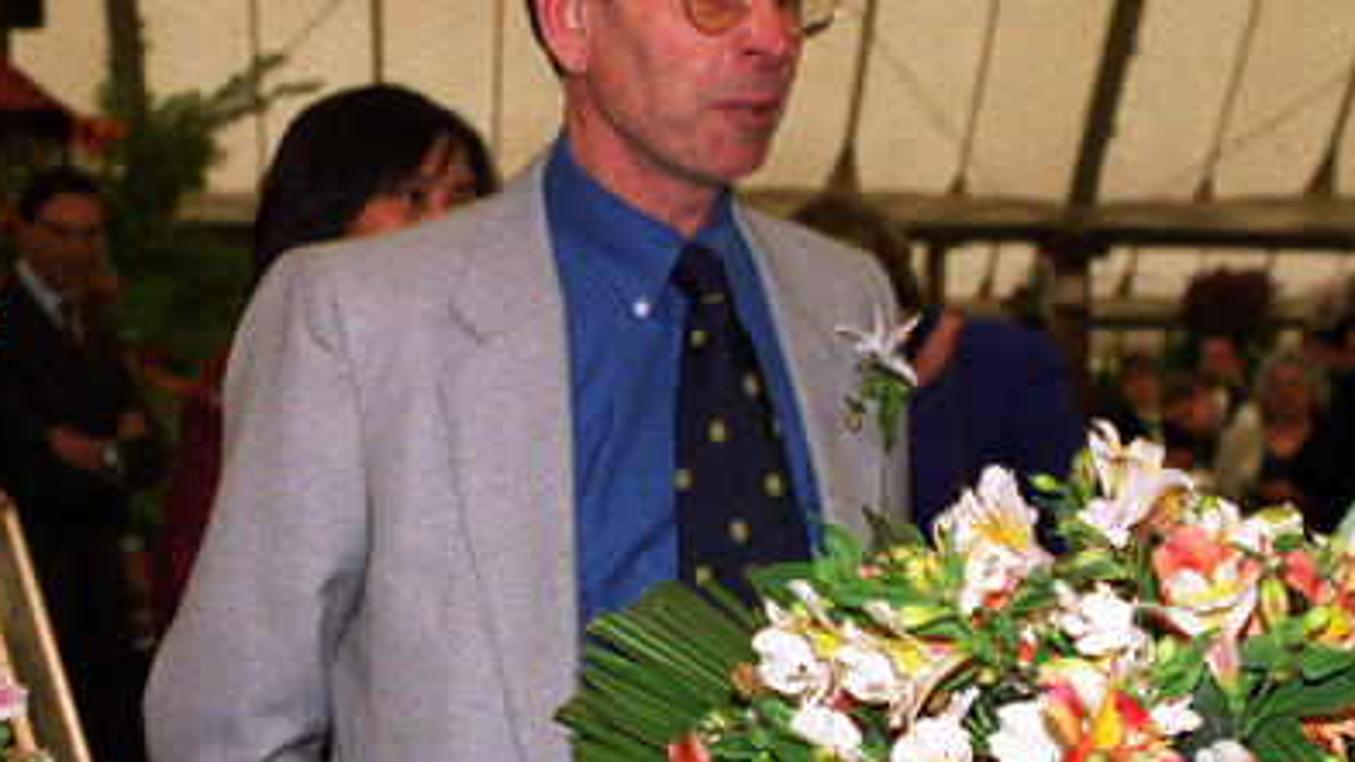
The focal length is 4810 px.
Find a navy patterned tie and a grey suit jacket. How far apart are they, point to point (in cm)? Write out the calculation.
Navy patterned tie: pixel (725, 439), depth ≈ 327.7 cm
Grey suit jacket: pixel (429, 701), depth ≈ 317.6 cm
Offset across the image ≈ 27.2 cm
Depth offset = 327.7 - 317.6 = 10.1 cm
Total distance = sqrt(offset across the image^2 + depth offset^2) = sqrt(27.2^2 + 10.1^2) = 29.0 cm
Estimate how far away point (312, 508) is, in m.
3.222
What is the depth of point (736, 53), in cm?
325.6
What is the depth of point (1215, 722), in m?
2.341
